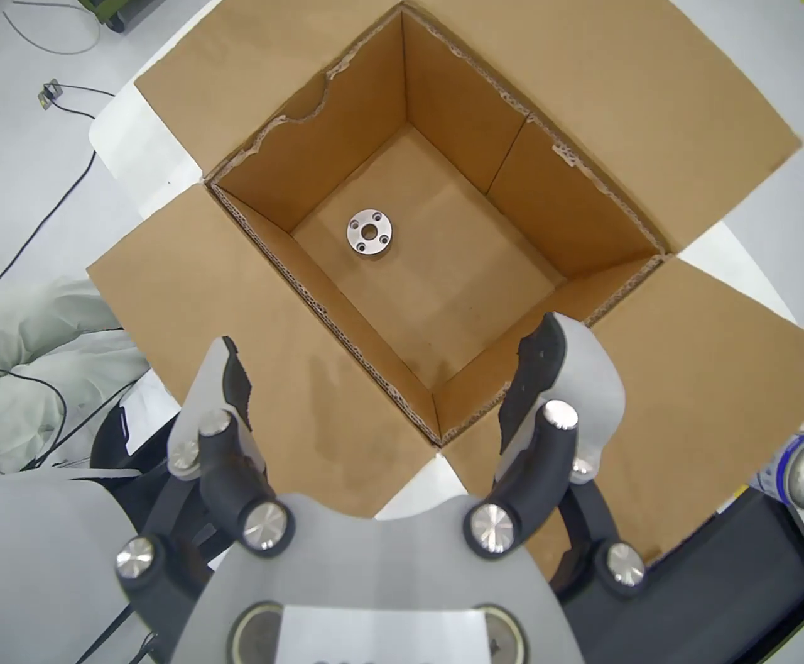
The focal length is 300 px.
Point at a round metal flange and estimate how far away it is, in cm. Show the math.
Pixel: (369, 231)
Opposite edges: (347, 232), (392, 232)
Size in pixels = 392 - 347 = 45 px
True size: about 5.6 cm
Depth = focal length * true size / size in pixels = 300 * 5.6 / 45 = 37.3 cm
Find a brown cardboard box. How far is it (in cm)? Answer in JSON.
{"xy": [543, 153], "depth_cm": 24.1}
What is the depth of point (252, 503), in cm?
6.2
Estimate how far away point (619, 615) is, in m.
0.05
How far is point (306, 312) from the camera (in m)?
0.24
